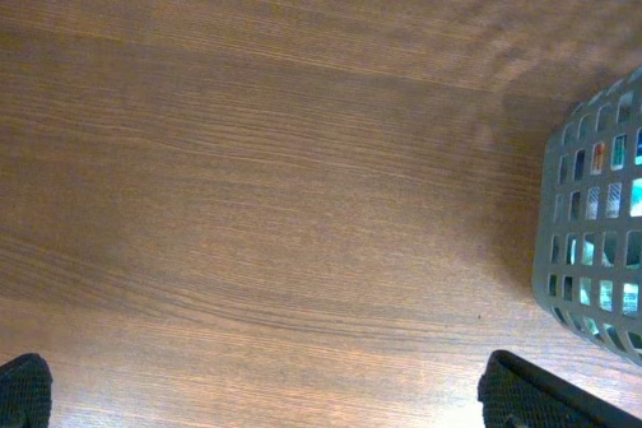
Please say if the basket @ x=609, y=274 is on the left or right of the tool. I'm going with right.
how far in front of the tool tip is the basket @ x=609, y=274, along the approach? Roughly 18.6 centimetres ahead of the tips.
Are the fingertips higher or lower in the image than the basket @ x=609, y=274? The fingertips are lower in the image.
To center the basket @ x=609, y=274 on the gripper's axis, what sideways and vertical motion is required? Move 24.1 centimetres right and 8.9 centimetres down.
